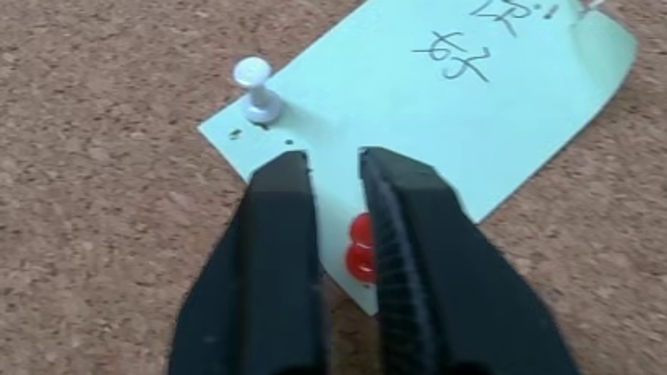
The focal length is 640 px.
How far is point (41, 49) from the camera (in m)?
0.14
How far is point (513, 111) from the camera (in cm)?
12.6
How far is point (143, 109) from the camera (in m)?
0.13
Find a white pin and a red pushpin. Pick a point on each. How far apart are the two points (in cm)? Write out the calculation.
White pin: at (263, 106), depth ≈ 12.5 cm
Red pushpin: at (356, 250), depth ≈ 10.7 cm
Gap in the image plane ≈ 2.9 cm
Depth gap = 12.5 − 10.7 = 1.8 cm
Total distance = √(gap in the image plane² + depth gap²) = √(2.9² + 1.8²) = 3.4 cm
